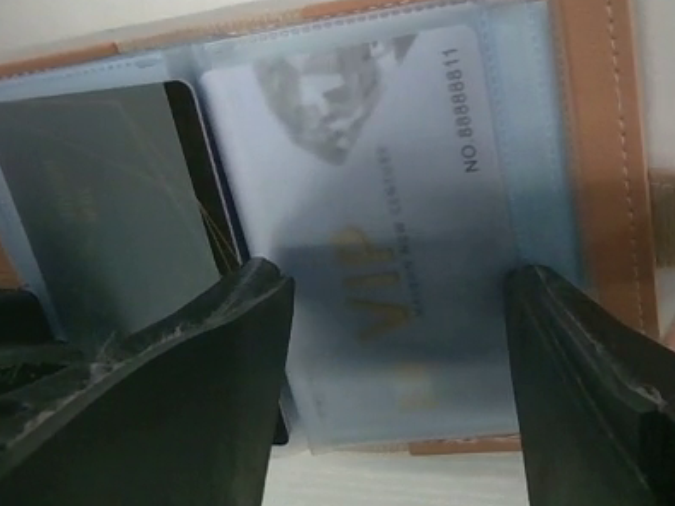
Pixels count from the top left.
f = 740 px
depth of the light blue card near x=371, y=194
The depth of the light blue card near x=371, y=194 is 15.0 cm.
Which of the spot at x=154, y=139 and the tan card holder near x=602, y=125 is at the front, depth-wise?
Comparing the spot at x=154, y=139 with the tan card holder near x=602, y=125, the nearer to the camera is the tan card holder near x=602, y=125.
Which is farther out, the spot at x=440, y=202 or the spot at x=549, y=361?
Comparing the spot at x=549, y=361 and the spot at x=440, y=202, the more distant object is the spot at x=440, y=202.
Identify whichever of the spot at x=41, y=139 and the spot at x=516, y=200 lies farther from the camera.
Of the spot at x=41, y=139 and the spot at x=516, y=200, the one farther from the camera is the spot at x=41, y=139.
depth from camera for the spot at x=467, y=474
The spot at x=467, y=474 lies at roughly 18.0 cm from the camera.
